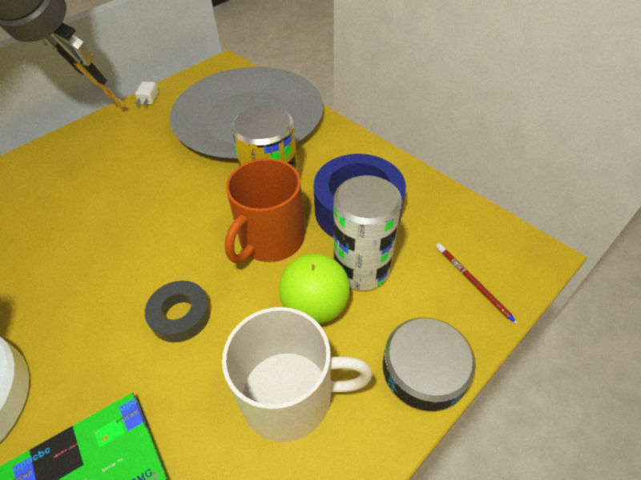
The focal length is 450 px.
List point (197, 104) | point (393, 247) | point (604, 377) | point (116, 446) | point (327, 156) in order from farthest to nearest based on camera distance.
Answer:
point (604, 377), point (197, 104), point (327, 156), point (393, 247), point (116, 446)

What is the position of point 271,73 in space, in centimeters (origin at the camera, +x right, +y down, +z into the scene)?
(-8.4, -28.6, 76.9)

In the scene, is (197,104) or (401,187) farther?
(197,104)

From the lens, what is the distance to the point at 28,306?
50.8cm

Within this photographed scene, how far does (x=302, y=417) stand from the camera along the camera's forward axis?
14.62 inches

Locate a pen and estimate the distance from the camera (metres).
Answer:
(476, 282), 0.507 metres

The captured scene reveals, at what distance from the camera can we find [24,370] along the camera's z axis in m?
0.447

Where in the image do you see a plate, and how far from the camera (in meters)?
(235, 94), 0.755 meters

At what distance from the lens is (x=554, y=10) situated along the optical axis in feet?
2.251

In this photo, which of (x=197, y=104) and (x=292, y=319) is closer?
(x=292, y=319)

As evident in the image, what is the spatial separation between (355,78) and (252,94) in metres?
0.416

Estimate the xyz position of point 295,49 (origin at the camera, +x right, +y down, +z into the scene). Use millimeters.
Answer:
(-116, -882, 2075)

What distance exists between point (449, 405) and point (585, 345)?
0.906m

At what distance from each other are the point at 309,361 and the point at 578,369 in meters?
0.919

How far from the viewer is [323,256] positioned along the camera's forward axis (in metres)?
0.466

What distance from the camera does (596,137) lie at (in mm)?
748

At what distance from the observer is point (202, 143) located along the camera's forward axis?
66.0 centimetres

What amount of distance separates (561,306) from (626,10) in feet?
2.065

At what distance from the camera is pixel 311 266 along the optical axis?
17.72 inches
